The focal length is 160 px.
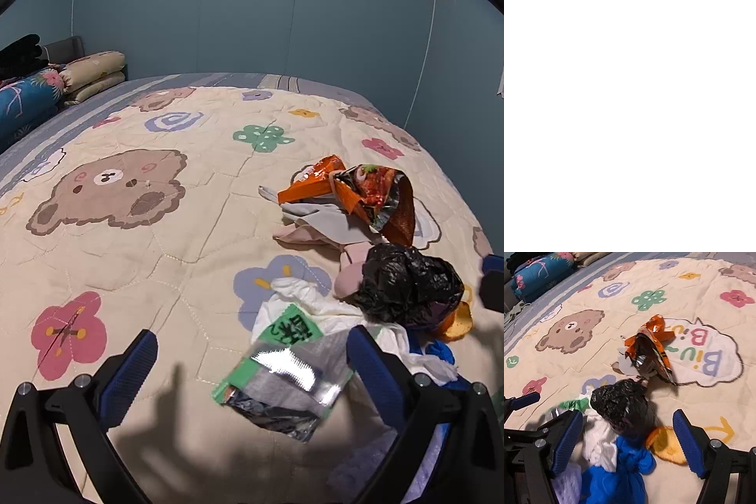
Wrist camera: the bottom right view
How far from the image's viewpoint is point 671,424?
0.188 meters

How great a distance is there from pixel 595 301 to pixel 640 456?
48.4 centimetres

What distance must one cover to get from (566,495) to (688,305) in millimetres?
400

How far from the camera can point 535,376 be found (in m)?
0.345

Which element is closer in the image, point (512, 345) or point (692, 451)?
point (692, 451)

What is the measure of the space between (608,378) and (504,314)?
185.7 cm

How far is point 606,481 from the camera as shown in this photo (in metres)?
0.138

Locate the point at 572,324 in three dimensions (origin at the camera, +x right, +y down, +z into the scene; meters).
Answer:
(-0.177, -0.162, 0.440)

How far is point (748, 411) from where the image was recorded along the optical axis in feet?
0.504

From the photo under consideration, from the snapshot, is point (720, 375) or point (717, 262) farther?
point (717, 262)

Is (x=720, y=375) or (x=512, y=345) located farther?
(x=512, y=345)

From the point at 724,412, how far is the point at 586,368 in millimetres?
253

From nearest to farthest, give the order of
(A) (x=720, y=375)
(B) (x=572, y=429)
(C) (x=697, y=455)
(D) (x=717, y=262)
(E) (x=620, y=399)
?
(C) (x=697, y=455)
(B) (x=572, y=429)
(E) (x=620, y=399)
(A) (x=720, y=375)
(D) (x=717, y=262)

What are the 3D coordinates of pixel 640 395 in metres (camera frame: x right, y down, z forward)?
(0.012, 0.019, 0.171)

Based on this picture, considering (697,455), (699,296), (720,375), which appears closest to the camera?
(697,455)

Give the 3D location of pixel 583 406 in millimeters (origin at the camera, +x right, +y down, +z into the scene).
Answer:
(-67, 42, 219)

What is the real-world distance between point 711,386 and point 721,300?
227mm

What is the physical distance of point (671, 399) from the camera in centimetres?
21.0

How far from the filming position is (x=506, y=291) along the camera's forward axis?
46.12 inches

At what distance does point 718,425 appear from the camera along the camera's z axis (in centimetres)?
16.2

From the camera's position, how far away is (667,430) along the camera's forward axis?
177mm

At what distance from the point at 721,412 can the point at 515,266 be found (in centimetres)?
175.3

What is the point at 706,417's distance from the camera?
175 millimetres
